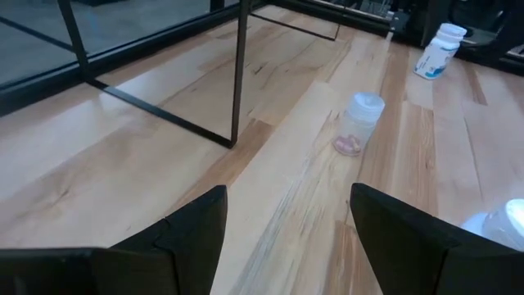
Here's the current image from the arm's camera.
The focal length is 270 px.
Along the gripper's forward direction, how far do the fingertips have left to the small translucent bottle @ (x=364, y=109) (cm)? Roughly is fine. 15 centimeters
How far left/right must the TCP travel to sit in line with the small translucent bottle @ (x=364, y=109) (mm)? right: 84 millimeters
